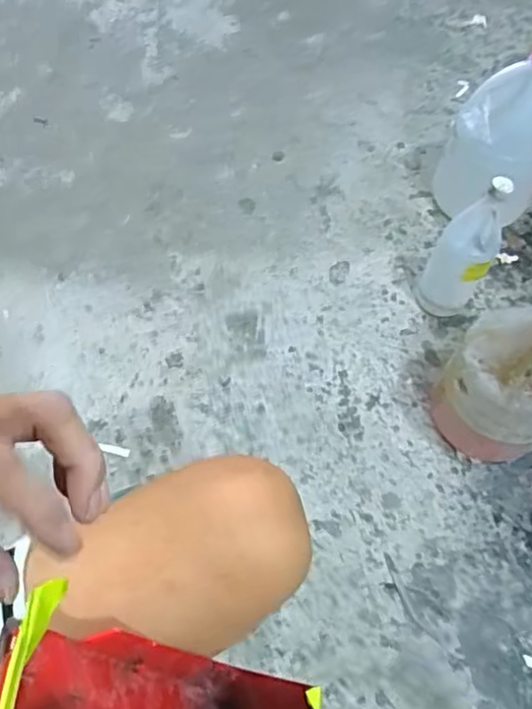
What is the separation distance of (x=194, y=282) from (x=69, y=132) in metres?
0.45

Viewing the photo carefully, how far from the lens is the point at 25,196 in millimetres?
1086

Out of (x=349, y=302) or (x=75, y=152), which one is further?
(x=75, y=152)

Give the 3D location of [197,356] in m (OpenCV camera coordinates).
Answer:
(-0.106, 0.002, 0.945)

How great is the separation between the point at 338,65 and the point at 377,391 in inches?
30.45

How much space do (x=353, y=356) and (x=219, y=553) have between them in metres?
0.60

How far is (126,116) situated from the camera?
3.947 feet

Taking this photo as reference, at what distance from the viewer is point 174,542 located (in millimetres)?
403

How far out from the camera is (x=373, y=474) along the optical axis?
34.63 inches

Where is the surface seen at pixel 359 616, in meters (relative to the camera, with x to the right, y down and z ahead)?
(0.113, 0.320, 0.791)

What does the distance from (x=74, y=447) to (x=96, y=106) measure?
113.4 centimetres

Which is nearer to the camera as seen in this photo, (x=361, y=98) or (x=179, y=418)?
(x=179, y=418)

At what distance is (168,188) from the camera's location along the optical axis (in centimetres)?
112.2

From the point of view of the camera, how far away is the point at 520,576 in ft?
2.69

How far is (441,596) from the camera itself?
805mm

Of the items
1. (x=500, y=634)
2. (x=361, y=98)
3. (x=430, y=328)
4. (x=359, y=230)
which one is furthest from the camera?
(x=361, y=98)

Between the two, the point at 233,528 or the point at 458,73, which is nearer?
the point at 233,528

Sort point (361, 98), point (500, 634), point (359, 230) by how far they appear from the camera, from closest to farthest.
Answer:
1. point (500, 634)
2. point (359, 230)
3. point (361, 98)

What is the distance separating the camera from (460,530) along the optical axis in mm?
845

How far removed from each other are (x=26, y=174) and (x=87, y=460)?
100.7 cm

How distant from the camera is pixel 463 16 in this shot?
1.42m

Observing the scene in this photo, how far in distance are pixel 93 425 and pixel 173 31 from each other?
930 millimetres

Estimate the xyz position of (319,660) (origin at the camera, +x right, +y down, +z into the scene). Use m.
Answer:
(0.062, 0.359, 0.762)
